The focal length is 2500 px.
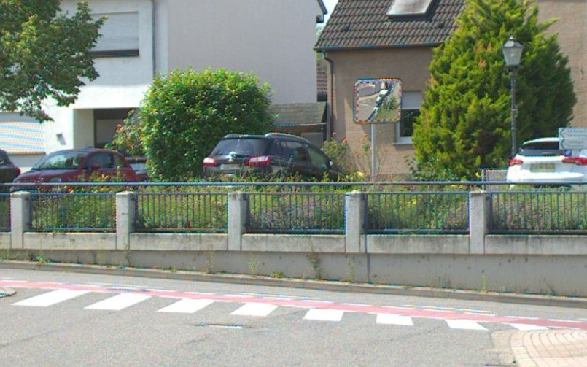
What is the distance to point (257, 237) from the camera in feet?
162

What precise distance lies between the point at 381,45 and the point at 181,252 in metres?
21.7

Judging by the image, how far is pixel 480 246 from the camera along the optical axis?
155 ft

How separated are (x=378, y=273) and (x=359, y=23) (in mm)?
24551

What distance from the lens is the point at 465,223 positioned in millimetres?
47512

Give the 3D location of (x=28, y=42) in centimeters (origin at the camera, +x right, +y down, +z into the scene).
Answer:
(-566, -298, 5353)

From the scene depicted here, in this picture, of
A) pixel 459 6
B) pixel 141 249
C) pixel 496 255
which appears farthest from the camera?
pixel 459 6

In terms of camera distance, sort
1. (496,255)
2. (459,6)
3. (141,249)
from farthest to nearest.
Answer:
(459,6)
(141,249)
(496,255)

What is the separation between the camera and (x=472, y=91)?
209 feet

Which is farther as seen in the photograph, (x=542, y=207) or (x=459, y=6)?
(x=459, y=6)

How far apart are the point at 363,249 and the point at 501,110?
1567 cm

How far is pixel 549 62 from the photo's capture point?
6371 cm

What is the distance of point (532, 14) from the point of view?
64.1 m

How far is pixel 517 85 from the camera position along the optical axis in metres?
63.3

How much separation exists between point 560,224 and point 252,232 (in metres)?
6.36

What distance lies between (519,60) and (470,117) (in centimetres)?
191

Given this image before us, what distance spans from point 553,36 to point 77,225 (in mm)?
17220

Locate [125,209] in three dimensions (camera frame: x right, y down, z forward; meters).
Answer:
(-3.43, 0.54, 51.15)

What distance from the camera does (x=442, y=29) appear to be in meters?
70.2

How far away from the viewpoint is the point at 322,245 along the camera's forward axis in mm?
48617

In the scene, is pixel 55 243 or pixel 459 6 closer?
pixel 55 243

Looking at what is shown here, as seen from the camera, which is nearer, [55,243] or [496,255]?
[496,255]

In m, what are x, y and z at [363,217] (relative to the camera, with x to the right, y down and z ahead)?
(1.37, 0.65, 48.66)
